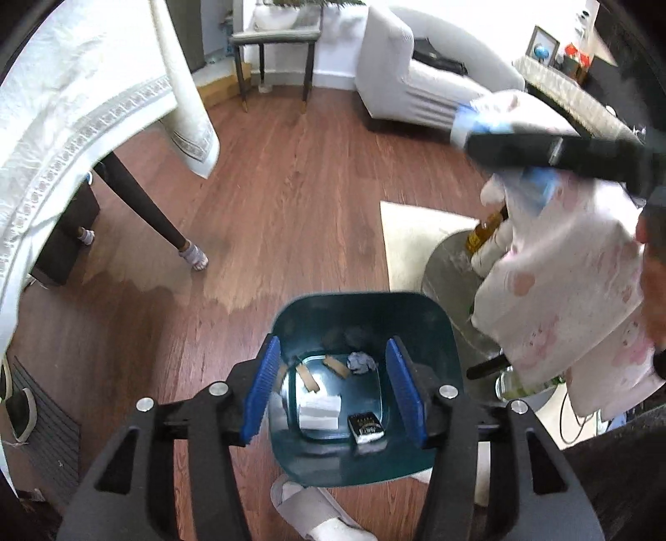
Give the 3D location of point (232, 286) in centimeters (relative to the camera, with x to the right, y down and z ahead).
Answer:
(-24.2, 2.6, 59.6)

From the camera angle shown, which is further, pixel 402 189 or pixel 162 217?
pixel 402 189

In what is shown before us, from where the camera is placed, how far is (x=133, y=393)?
427mm

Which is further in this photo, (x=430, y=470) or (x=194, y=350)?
(x=194, y=350)

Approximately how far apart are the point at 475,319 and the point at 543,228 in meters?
0.129

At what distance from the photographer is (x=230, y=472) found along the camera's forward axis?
0.150 feet

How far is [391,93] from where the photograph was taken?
80.8cm

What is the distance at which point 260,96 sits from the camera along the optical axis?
116.6cm

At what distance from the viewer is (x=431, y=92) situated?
77.3cm

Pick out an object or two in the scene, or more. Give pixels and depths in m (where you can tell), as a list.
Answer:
- small box (366, 427): 0.418 m
- trash bin (432, 333): 0.330 m
- floor (291, 217): 0.721 m
- crumpled wad (359, 362): 0.499 m
- white block (319, 412): 0.427 m
- slipper (308, 508)

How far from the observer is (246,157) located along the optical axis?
853 mm

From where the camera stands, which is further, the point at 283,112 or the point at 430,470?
the point at 283,112

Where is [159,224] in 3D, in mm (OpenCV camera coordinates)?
(-346, -103, 427)

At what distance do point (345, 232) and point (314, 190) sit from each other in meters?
0.192

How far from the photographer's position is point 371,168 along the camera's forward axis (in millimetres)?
877

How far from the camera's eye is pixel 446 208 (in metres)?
0.815

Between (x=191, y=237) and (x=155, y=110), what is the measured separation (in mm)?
495

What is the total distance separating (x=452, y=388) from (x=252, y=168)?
0.910 m
